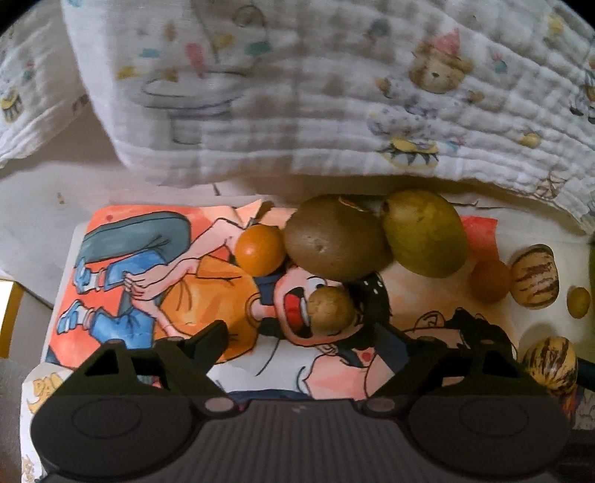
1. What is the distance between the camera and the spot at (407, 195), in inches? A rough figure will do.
The camera is 6 in from the spot at (407, 195).
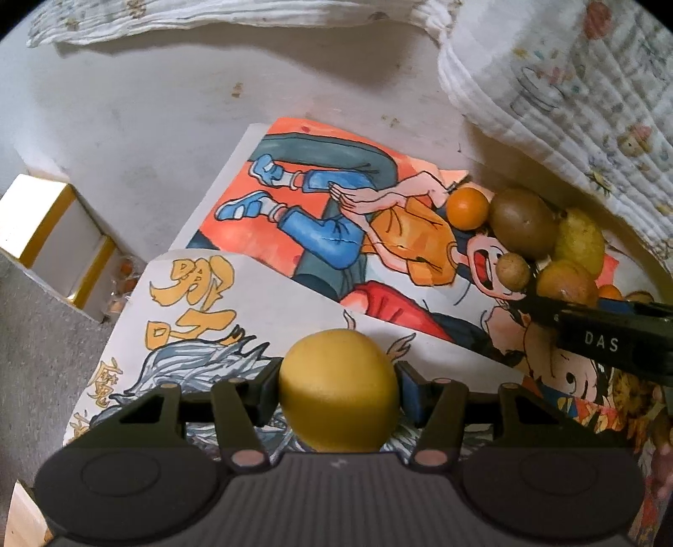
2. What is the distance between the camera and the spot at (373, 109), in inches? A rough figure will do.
The camera is 9 in from the spot at (373, 109).
